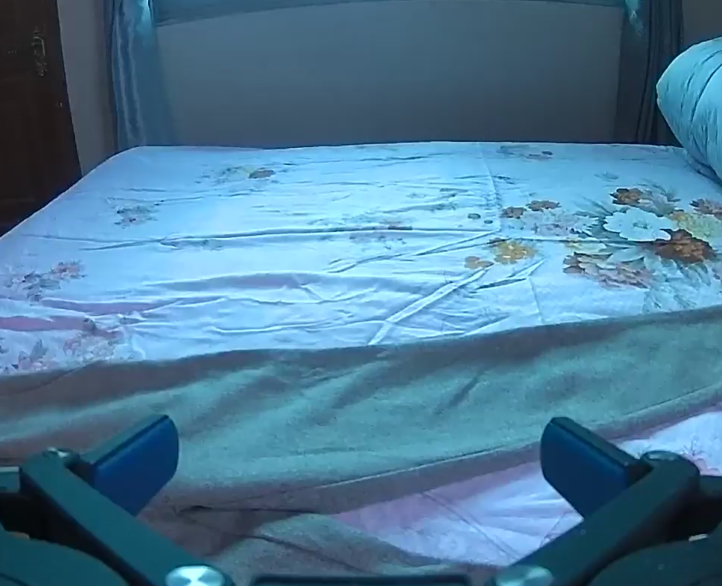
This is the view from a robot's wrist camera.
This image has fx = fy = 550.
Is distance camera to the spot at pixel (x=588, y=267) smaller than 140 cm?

Yes

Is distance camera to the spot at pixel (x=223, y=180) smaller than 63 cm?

No

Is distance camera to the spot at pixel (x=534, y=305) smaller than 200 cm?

Yes

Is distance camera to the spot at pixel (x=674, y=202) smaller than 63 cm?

No

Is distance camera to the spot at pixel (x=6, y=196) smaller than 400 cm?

Yes

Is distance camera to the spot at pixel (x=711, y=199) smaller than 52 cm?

No

